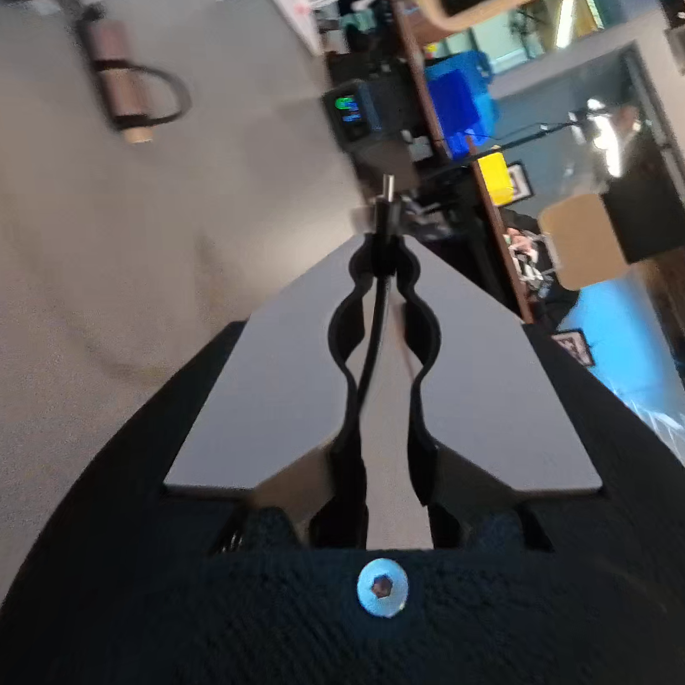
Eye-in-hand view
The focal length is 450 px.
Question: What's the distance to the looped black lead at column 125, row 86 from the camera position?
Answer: ~0.205 m

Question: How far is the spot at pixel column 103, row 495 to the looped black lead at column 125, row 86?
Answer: ~0.206 m

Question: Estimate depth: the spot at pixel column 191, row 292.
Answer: ~0.231 m

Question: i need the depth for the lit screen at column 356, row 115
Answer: ~0.509 m

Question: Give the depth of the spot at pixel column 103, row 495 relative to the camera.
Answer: ~0.071 m

